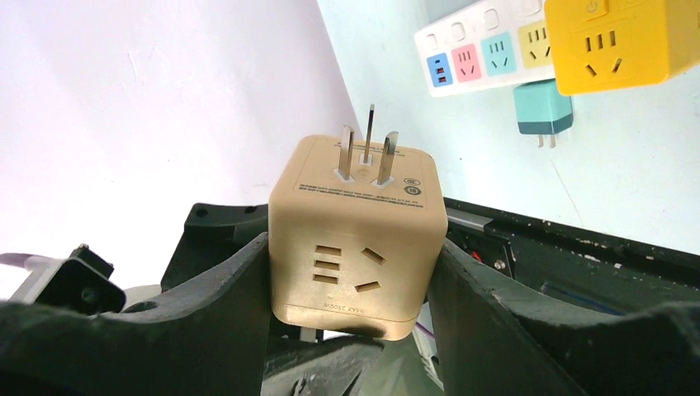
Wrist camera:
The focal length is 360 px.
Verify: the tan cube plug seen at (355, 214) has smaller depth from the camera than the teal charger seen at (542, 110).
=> Yes.
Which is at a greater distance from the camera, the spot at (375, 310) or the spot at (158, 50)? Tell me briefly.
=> The spot at (158, 50), it's more distant.
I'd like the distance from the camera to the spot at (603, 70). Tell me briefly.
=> Roughly 19 cm.
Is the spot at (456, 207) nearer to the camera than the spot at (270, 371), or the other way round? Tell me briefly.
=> The closer one is the spot at (270, 371).
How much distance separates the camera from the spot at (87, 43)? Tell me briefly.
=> 57 cm from the camera.
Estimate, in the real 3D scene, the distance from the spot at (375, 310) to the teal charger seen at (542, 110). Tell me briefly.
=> They're about 27 cm apart.
